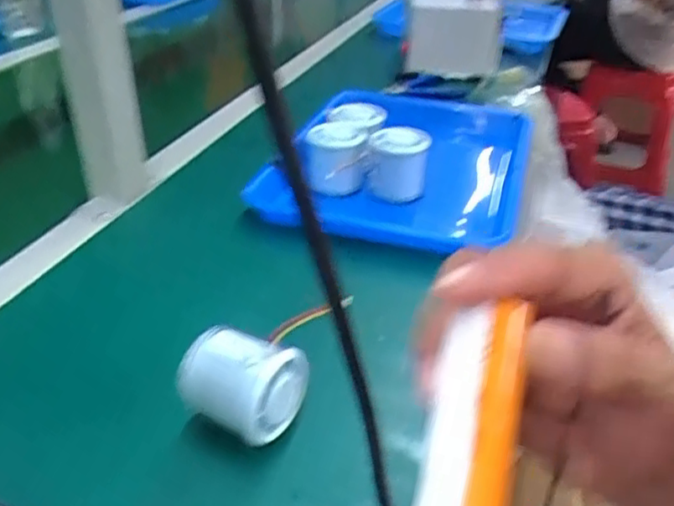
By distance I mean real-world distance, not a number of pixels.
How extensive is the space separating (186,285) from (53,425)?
190 millimetres

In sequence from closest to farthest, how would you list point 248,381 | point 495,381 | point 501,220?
1. point 495,381
2. point 248,381
3. point 501,220

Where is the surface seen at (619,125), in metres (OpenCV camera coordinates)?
(0.839, -0.379, 1.940)

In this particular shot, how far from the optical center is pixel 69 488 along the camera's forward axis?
658mm

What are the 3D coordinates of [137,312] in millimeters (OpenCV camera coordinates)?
(-207, 62, 682)

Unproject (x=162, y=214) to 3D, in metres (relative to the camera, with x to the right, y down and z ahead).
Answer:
(-0.177, -0.040, 0.664)

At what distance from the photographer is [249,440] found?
380 millimetres

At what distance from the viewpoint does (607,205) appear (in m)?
1.008

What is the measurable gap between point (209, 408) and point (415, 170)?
339 mm

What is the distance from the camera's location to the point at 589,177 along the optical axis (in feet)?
6.670

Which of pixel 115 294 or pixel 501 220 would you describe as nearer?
pixel 115 294

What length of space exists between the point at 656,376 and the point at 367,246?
1.305ft

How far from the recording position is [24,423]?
2.121ft

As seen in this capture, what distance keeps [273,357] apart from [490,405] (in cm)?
21.5

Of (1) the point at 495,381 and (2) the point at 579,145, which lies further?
(2) the point at 579,145

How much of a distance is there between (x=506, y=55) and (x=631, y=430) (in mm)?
940

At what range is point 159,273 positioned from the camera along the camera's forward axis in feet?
2.244

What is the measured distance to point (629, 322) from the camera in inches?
9.21

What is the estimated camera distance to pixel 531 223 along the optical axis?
89.6 cm

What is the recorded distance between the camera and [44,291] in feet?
2.100

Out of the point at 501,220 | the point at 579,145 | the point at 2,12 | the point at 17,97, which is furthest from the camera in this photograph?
the point at 579,145

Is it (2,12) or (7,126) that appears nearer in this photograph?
(2,12)

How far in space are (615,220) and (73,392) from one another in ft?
2.597
